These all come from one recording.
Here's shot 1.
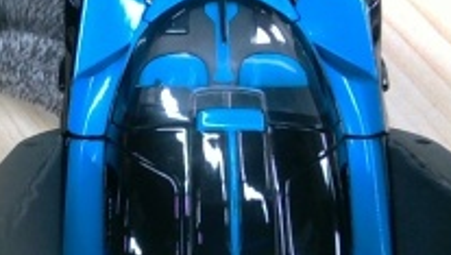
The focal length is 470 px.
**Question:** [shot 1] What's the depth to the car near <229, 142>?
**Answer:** roughly 8.0 centimeters

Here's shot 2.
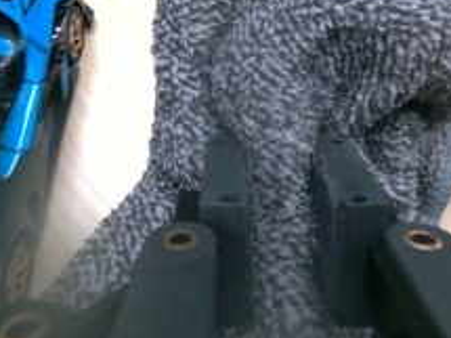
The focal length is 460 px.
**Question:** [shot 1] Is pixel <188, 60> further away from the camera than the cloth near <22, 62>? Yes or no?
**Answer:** no

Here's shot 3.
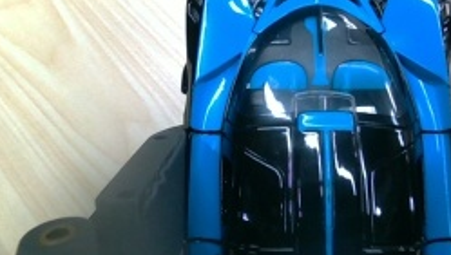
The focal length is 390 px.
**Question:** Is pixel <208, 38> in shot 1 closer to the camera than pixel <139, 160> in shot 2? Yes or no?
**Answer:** yes

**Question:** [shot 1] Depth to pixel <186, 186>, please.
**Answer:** roughly 7.9 centimeters

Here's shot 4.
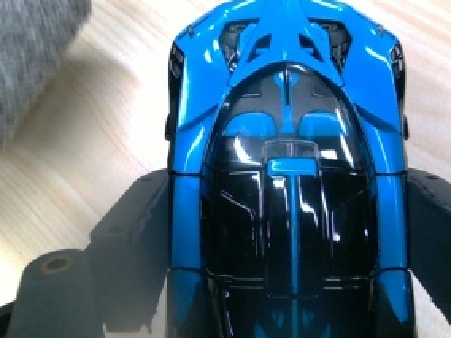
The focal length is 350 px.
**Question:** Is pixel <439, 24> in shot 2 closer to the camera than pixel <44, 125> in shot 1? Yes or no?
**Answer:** yes

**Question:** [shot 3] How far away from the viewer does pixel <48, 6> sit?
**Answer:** roughly 25.3 centimeters

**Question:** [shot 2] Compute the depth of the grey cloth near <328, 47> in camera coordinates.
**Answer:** roughly 8.2 centimeters

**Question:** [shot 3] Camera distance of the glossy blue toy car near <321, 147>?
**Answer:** roughly 7.7 centimeters

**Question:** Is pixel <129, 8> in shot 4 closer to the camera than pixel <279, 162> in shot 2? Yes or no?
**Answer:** no

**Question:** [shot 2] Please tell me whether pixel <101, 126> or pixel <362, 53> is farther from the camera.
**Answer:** pixel <101, 126>

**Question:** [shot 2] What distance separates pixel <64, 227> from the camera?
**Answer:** roughly 15.2 centimeters

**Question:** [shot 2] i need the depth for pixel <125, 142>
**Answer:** roughly 16.7 centimeters

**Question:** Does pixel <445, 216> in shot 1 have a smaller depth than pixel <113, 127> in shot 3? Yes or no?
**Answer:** yes

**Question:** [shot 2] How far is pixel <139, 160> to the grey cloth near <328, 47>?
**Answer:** roughly 9.7 centimeters

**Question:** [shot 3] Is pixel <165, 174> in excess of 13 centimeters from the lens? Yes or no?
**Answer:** no

